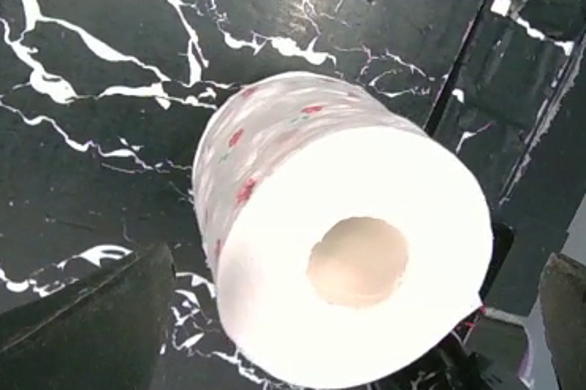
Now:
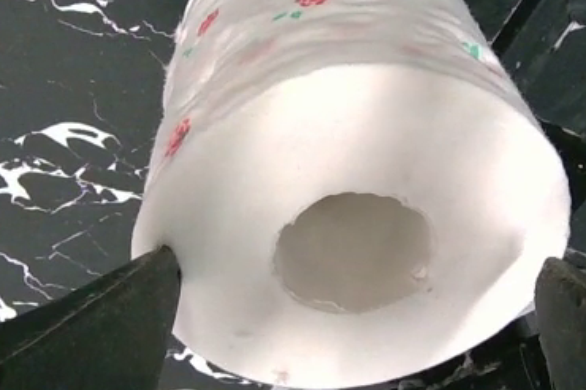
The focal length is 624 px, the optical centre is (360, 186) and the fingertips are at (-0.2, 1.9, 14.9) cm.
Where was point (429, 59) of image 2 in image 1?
[396, 127]
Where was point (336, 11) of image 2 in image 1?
[330, 112]
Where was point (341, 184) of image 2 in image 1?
[351, 211]
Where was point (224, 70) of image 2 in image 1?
[267, 151]
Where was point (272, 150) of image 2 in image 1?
[303, 187]
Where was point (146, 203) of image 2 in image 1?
[228, 236]
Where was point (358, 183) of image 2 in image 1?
[362, 208]
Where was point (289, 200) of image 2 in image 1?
[318, 223]
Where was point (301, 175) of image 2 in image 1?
[327, 203]
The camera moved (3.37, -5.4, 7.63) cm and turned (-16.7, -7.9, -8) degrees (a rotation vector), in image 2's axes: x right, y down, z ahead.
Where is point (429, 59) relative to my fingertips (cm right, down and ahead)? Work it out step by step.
Same point in image 1: (396, 127)
Lens distortion: small
With the camera's turn undone = (396, 127) rotated by (16.7, 7.9, 8) degrees = (512, -57)
Shift in y = -57 - 59 = -116 px
Pixels from centre = -57 - 186 = -243 px
Depth = (focal length * move down - pixels from centre * move ahead) / shift = (624 * (-5.4) - (-243) * 7.63) / (-116) = (-3369.6 - (-1854.09)) / (-116) = -1515.51 / (-116) = 13.1 cm
Right of the camera = (x - centre x) * depth / focal length = (429 - 360) * 13.1 / 624 = 1.4 cm
Down from the camera = (y - centre y) * depth / focal length = (59 - 186) * 13.1 / 624 = -2.7 cm
Offset = (right, down, depth) - fingertips = (1.4, -2.7, 13.1) - (-0.2, 1.9, 14.9) = (1.6, -4.6, -1.8) cm
Between the fingers? no
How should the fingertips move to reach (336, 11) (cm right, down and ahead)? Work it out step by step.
Same point in image 1: (330, 112)
Lens distortion: small
With the camera's turn undone = (330, 112) rotated by (16.7, 7.9, 8) degrees = (443, -83)
Shift in x = 443 - 336 = 107 px
Pixels from centre = 443 - 360 = 83 px
Depth = (focal length * move right - pixels from centre * move ahead) / shift = (624 * 3.37 - 83 * 7.63) / 107 = (2102.88 - 633.29) / 107 = 1469.59 / 107 = 13.7 cm
Right of the camera = (x - centre x) * depth / focal length = (336 - 360) * 13.7 / 624 = -0.5 cm
Down from the camera = (y - centre y) * depth / focal length = (11 - 186) * 13.7 / 624 = -3.8 cm
Offset = (right, down, depth) - fingertips = (-0.5, -3.8, 13.7) - (-0.2, 1.9, 14.9) = (-0.3, -5.7, -1.2) cm
Between the fingers? no
